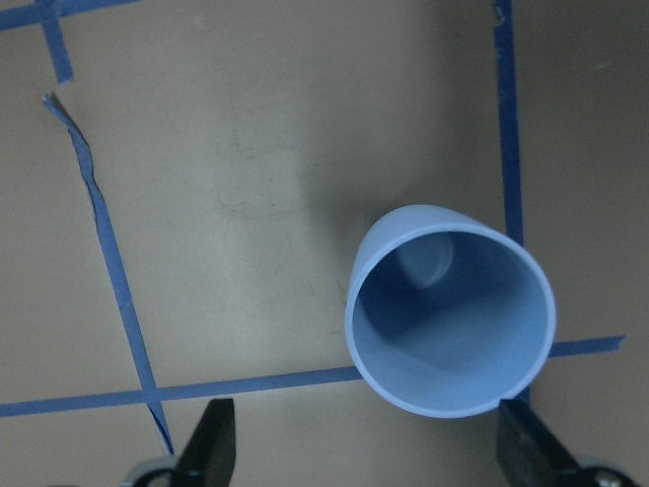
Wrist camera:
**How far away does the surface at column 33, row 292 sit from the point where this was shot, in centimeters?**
29.7 centimeters.

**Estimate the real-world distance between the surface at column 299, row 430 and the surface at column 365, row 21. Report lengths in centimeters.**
25.6 centimeters.

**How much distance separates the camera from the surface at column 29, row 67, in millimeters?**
260 millimeters.

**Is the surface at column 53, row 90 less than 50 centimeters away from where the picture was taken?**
Yes.

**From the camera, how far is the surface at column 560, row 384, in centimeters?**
30.1 centimeters.

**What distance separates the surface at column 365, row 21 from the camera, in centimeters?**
24.8 centimeters.

